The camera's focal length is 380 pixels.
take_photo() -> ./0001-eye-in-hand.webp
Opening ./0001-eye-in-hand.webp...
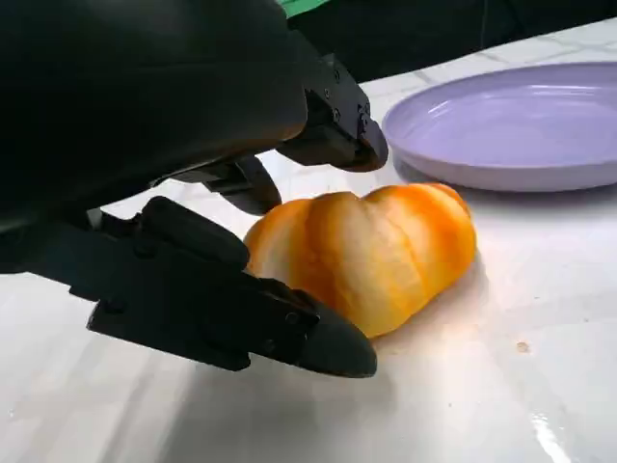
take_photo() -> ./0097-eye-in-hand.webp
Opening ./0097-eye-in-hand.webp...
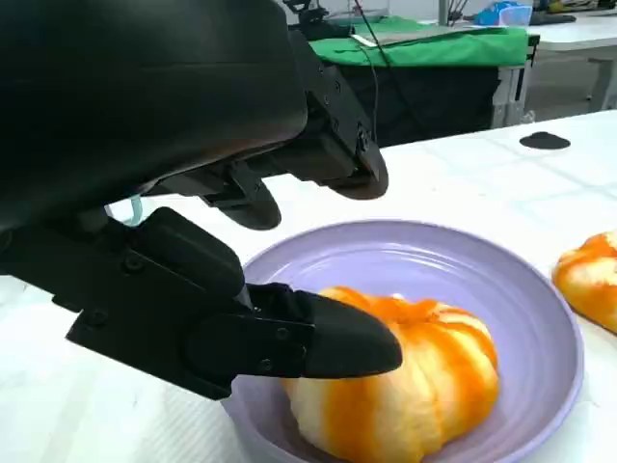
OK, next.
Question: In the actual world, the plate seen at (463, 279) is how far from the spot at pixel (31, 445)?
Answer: 267 mm

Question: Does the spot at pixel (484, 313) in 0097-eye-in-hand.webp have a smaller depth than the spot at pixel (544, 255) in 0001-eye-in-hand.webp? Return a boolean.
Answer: false

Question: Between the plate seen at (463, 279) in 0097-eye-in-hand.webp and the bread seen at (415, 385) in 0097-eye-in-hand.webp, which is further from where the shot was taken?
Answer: the plate

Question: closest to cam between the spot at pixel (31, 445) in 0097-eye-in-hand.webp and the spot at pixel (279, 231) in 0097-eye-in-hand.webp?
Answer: the spot at pixel (31, 445) in 0097-eye-in-hand.webp

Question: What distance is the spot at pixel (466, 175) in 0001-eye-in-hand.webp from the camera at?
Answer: 207 mm

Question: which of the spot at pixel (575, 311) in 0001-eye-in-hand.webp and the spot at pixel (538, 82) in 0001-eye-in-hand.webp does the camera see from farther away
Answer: the spot at pixel (538, 82) in 0001-eye-in-hand.webp

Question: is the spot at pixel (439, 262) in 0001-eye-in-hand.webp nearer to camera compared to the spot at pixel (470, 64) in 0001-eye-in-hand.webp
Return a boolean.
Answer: true

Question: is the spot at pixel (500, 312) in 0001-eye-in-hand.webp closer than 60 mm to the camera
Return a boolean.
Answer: false

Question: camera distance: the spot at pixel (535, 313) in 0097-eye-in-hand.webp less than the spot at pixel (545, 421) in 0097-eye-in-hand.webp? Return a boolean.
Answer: false

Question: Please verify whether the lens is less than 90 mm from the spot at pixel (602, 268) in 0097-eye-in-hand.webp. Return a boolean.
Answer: false

